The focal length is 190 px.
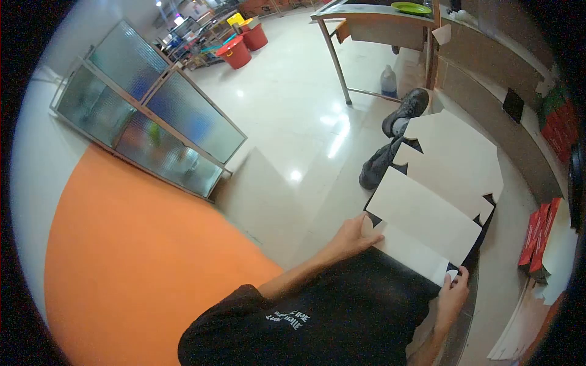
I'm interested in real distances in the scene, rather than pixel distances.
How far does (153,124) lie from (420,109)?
142.9 cm

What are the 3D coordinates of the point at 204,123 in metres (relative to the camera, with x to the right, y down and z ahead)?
(-0.690, -0.461, 1.210)

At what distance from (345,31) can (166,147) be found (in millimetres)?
1439

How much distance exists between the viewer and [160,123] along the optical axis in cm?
92.7

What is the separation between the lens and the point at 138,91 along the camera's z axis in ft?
2.342

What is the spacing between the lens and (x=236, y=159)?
161.1 centimetres

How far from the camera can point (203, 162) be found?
1.350 metres

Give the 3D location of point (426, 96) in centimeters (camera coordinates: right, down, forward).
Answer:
(50.7, -35.1, 54.6)

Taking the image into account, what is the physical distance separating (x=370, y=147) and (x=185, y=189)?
1310 millimetres

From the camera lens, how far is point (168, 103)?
0.901 metres

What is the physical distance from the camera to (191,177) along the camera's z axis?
4.247 feet

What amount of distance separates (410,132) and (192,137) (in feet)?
4.425

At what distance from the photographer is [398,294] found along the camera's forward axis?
315mm

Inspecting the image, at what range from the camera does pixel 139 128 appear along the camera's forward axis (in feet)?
2.666

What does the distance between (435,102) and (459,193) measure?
414mm

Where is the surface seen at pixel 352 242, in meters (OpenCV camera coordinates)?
(0.108, 0.111, 0.345)

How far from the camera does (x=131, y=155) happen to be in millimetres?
827
